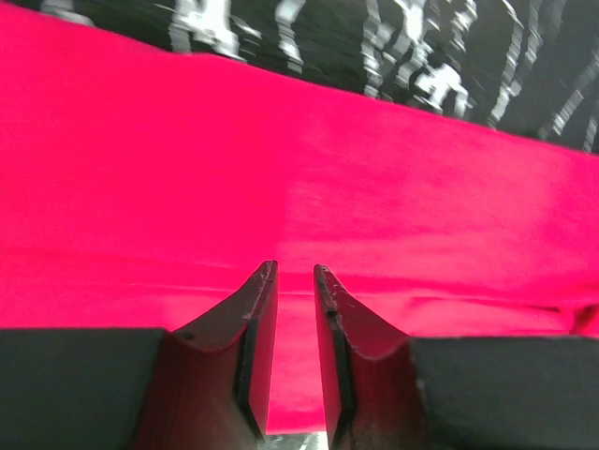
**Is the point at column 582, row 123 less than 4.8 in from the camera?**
No

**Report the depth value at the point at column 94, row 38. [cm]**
Somewhere near 15.5 cm.

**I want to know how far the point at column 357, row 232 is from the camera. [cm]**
Approximately 21.6 cm.

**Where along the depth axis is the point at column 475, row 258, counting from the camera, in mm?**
238 mm.

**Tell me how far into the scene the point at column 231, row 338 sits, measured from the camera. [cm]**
The point at column 231, row 338 sits about 7.4 cm away.

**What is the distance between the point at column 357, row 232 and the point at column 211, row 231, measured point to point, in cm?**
Roughly 8.4 cm in a straight line.

